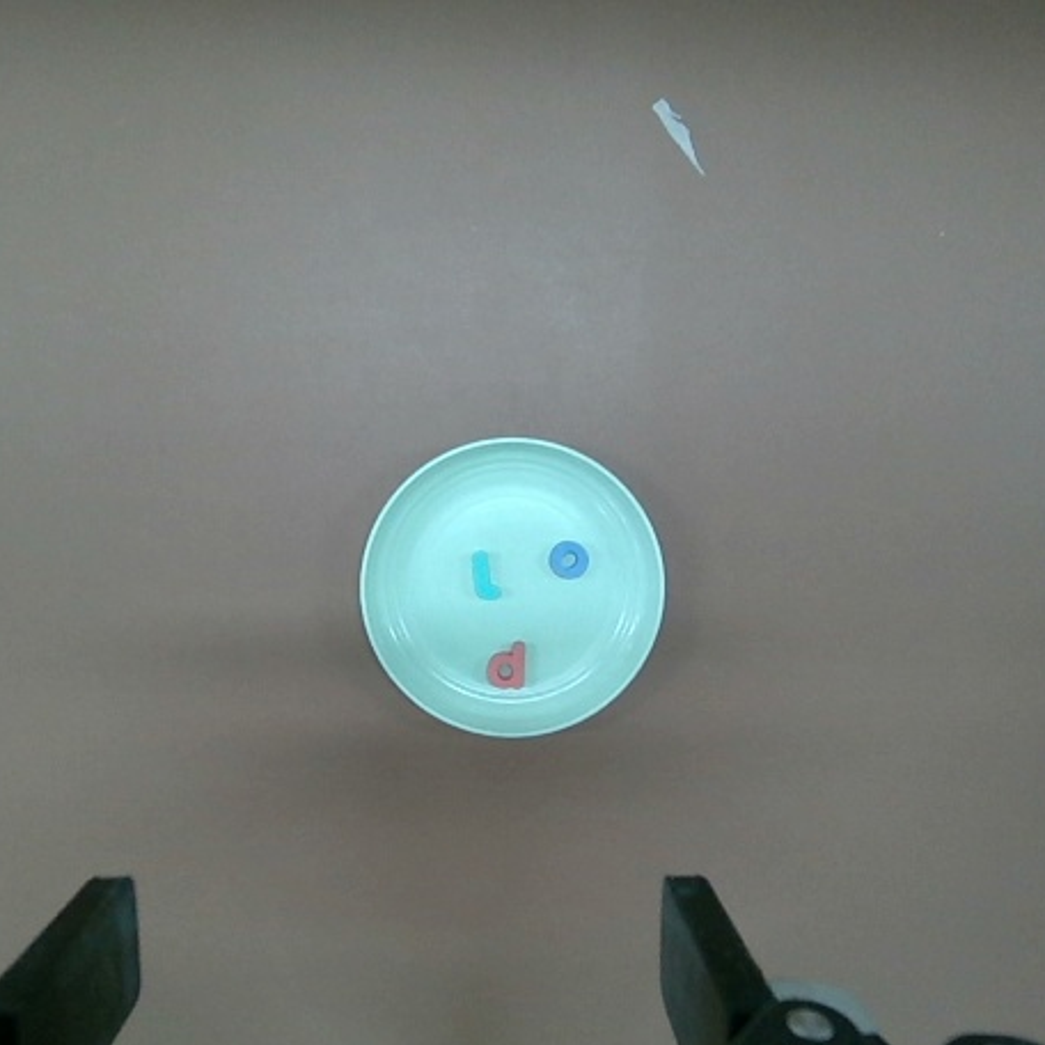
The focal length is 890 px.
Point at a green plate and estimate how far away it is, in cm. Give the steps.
Location: (509, 574)
Opposite edges: (360, 587), (663, 587)
Size in pixels = 663 − 360 = 303 px
Physical size ≈ 19.6 cm
Distance = focal length × physical size / size in pixels = 890 × 19.6 / 303 = 57.6 cm
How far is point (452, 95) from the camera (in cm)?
56.4
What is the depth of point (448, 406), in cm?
58.9
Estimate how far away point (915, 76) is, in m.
0.558
